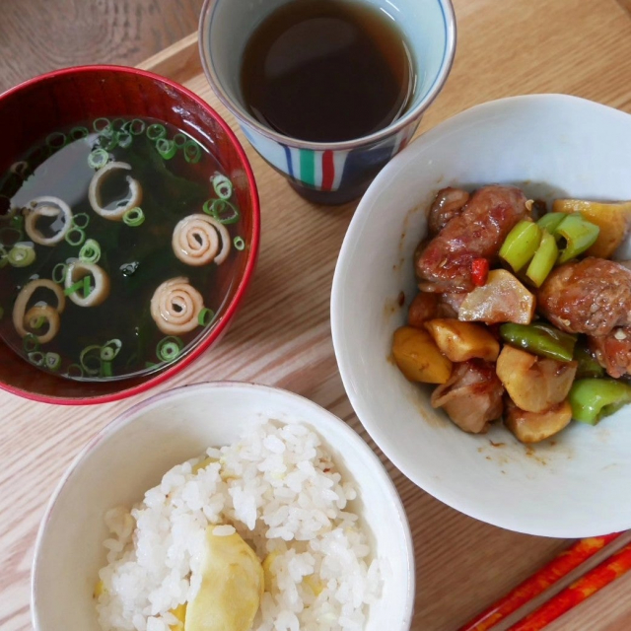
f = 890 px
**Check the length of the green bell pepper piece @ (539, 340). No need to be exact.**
Roughly 3 centimeters

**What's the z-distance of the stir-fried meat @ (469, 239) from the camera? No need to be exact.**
Roughly 32 centimeters

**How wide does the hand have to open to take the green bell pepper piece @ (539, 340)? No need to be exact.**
Roughly 1 centimeter

